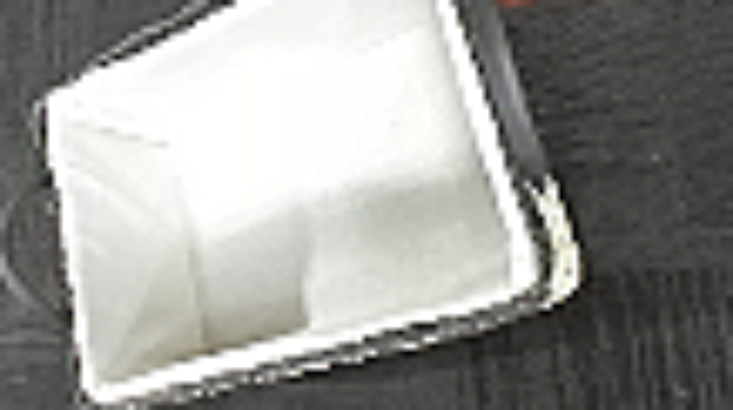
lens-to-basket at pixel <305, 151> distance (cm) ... 57.8
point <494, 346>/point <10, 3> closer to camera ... point <494, 346>
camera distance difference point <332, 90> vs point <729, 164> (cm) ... 12.5
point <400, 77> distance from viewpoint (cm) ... 53.8
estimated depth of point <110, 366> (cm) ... 48.0
